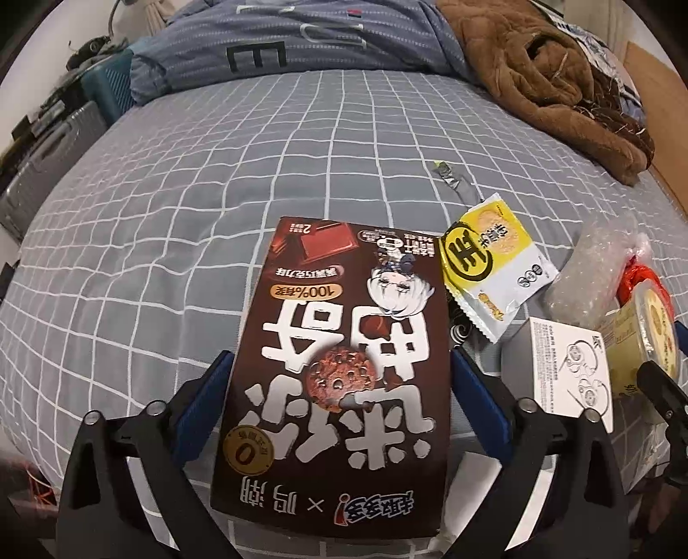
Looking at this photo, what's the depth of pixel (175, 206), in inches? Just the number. 8.6
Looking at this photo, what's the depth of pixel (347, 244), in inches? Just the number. 5.3
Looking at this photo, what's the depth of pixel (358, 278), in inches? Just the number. 4.8
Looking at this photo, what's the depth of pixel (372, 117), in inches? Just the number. 12.8
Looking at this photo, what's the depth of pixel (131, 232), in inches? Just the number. 8.1
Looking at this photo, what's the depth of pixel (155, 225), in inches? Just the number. 8.2
